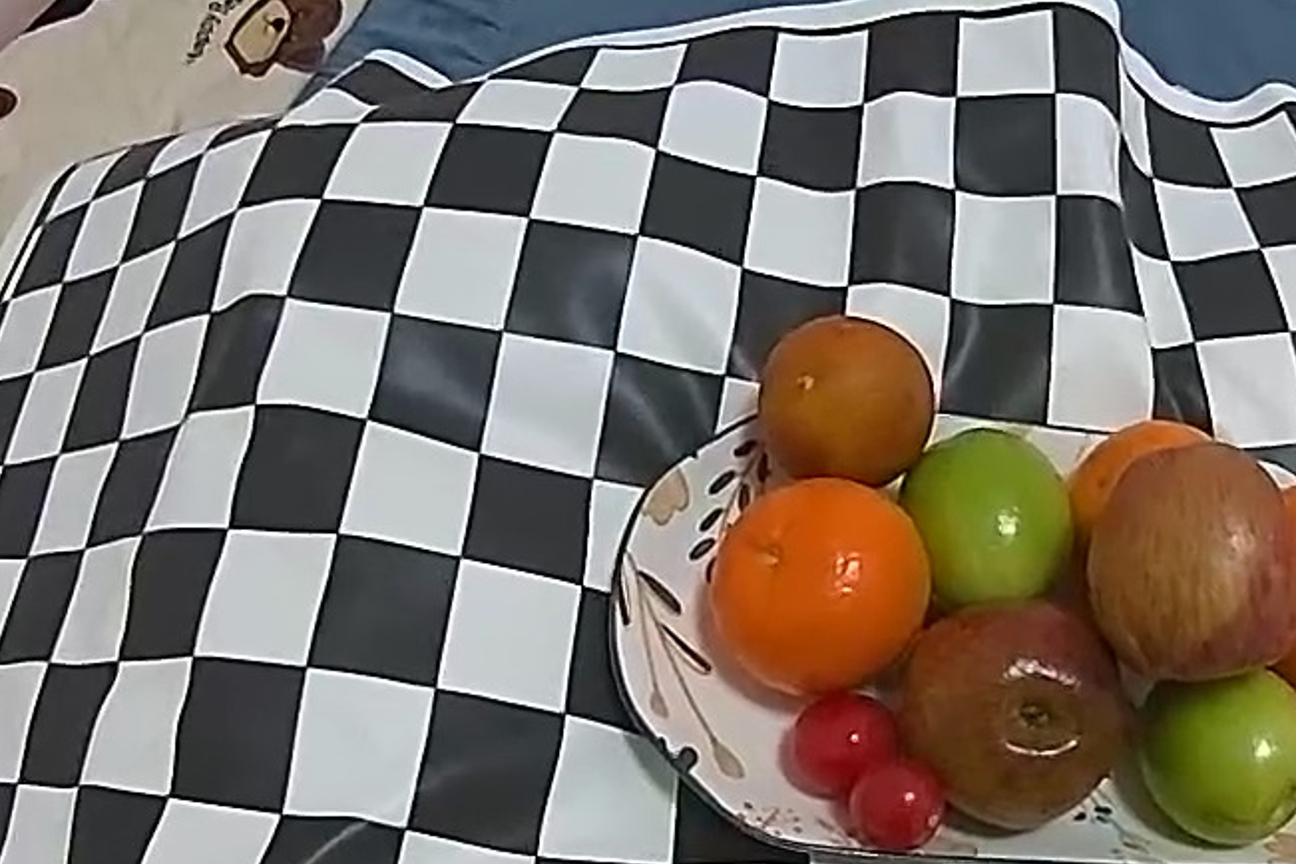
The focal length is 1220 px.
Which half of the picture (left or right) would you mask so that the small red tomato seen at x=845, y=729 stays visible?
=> Left.
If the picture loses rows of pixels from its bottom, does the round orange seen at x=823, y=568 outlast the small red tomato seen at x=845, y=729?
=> Yes.
